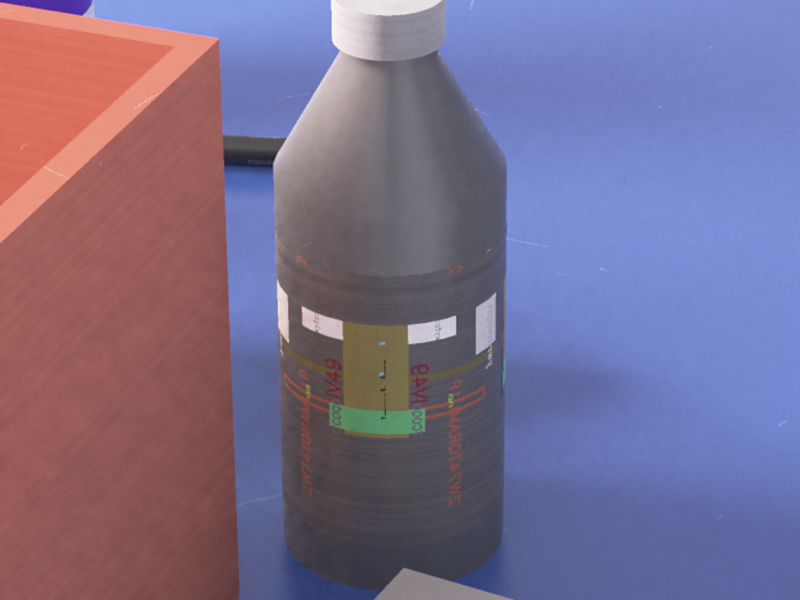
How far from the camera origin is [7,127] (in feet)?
2.782

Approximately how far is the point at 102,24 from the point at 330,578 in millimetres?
178

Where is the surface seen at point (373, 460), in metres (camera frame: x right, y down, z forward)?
(-0.007, 0.044, 0.885)

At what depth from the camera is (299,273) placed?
0.869m

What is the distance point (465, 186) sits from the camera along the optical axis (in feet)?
2.806

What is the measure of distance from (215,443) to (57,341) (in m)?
0.112

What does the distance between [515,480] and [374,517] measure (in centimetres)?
7.4

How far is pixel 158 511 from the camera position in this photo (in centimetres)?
83.8

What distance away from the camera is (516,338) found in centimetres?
102.8

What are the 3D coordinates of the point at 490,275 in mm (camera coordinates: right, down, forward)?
(24, -7, 873)

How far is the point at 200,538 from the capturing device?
86.8 cm

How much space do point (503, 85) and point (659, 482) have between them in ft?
0.902

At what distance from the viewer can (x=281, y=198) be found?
0.867 m

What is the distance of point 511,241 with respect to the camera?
1085mm

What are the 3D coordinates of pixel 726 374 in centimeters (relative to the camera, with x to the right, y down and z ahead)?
(10.1, 2.3, 100.8)

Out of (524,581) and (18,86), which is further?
(524,581)

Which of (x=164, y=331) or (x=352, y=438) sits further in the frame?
(x=352, y=438)

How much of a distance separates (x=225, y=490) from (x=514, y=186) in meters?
0.272

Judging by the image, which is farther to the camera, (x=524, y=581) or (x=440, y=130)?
(x=524, y=581)

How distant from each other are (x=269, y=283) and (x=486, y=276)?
0.658 feet

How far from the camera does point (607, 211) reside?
3.621 ft
